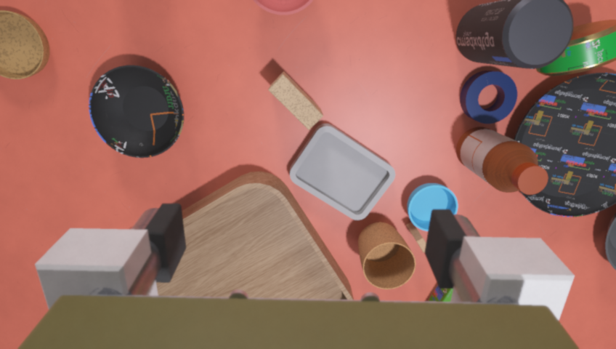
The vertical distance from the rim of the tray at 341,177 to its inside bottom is 9 millimeters.
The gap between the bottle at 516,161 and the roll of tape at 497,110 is 7 millimeters.
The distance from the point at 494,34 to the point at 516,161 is 129 millimeters.
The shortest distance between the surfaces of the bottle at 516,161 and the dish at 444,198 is 34 millimeters.
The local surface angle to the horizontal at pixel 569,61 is 44°.
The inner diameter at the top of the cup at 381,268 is 63 millimeters.
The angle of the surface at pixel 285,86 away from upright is 90°.
